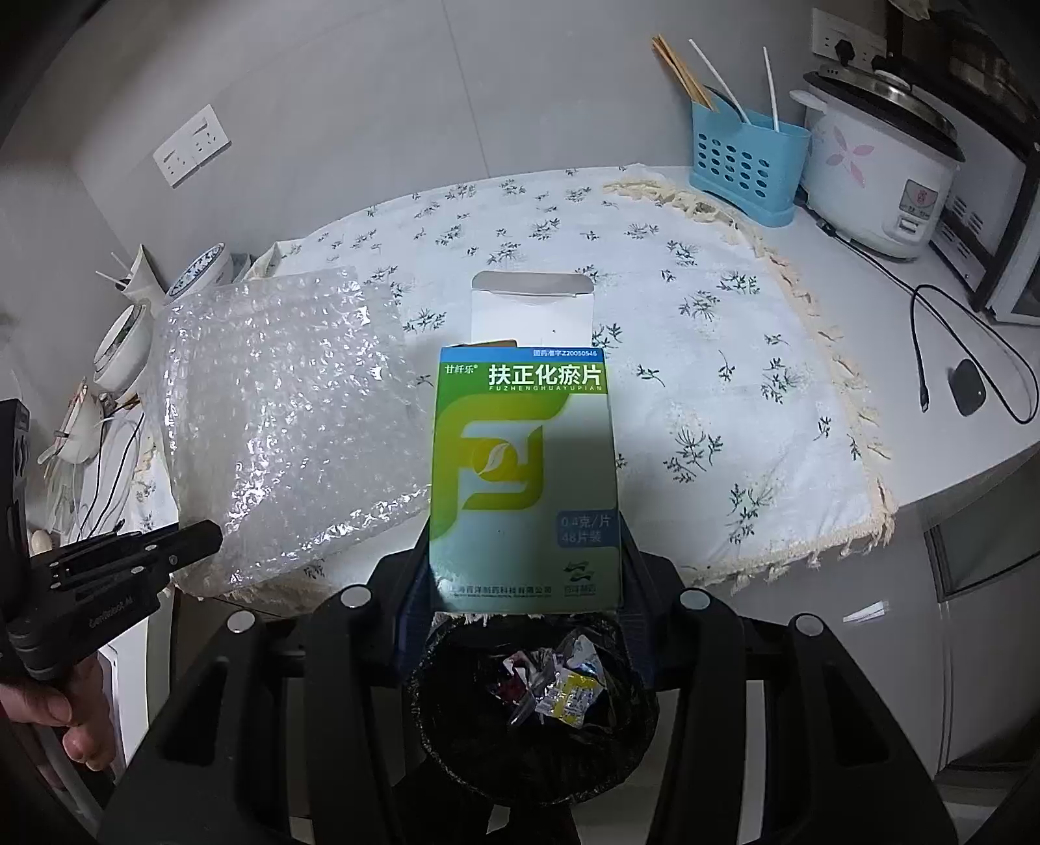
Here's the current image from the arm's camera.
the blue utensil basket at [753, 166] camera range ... 35.3 centimetres
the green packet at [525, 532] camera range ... 9.6 centimetres
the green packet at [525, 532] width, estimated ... 4.7 centimetres
